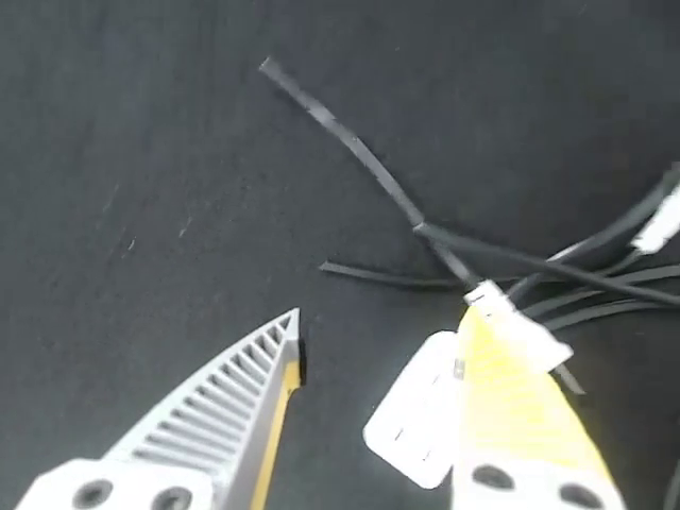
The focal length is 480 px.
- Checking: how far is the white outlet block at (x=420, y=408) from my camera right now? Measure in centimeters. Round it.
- Maybe 18 centimeters.
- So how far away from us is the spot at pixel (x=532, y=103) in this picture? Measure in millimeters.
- Estimated at 204 millimeters.
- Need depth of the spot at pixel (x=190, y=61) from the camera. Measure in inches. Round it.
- It's 8 inches away.
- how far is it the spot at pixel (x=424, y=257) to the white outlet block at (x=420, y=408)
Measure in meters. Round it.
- About 0.06 meters.
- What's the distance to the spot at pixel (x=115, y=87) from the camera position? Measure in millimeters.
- Approximately 214 millimeters.
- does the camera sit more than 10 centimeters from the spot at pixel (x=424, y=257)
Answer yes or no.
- yes
